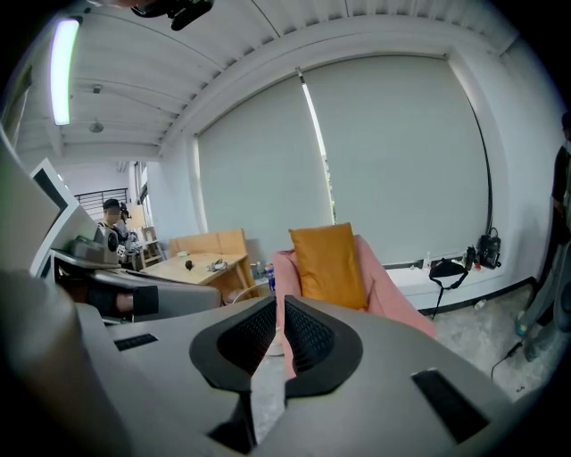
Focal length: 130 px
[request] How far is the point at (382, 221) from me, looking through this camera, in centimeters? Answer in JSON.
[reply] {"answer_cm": 101.1}
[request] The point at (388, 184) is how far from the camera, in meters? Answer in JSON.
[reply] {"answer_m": 0.927}
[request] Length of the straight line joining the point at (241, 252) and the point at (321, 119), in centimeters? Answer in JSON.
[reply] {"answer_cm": 155.0}
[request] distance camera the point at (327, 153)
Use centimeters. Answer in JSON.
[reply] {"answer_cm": 106.4}
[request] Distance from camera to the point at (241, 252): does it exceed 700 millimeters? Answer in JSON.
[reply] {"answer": true}
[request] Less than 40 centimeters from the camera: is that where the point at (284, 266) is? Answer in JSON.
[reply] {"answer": false}
